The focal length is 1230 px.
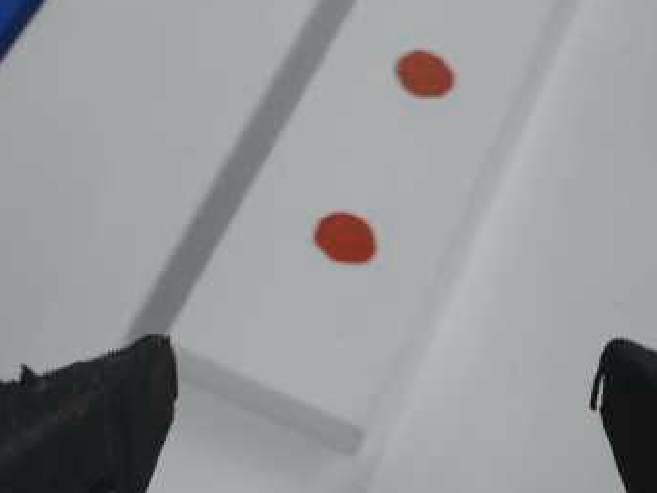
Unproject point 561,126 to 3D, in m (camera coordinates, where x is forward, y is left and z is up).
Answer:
(0.379, -0.072, 0.037)

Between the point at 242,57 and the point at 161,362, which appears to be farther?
the point at 242,57

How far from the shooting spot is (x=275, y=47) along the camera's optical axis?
14.91 inches

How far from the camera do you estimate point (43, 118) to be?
0.353m

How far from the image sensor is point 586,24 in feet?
1.322

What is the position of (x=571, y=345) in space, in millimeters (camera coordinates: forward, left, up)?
(339, -67, -27)

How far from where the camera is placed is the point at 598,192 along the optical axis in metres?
0.368

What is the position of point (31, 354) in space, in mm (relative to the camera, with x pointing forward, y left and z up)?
(315, 75, -28)

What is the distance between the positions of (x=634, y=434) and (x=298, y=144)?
8.08 inches

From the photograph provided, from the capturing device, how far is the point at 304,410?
30.4 cm

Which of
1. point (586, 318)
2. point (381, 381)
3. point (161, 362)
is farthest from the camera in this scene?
point (586, 318)

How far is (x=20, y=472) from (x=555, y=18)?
31.0 centimetres

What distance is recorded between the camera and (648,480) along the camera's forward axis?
0.143 metres

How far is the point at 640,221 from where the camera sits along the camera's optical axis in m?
0.365

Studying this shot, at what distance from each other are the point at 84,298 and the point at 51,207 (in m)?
0.029

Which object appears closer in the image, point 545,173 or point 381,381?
point 381,381

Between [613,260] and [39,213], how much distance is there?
163 mm

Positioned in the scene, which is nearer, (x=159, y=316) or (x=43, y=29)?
(x=159, y=316)

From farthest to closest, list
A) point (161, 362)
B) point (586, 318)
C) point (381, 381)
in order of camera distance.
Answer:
point (586, 318)
point (381, 381)
point (161, 362)

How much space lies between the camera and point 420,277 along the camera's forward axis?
32.5 cm

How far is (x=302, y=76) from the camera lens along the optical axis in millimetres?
374

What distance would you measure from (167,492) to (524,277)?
11.9 centimetres

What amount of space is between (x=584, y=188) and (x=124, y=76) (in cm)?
14.0
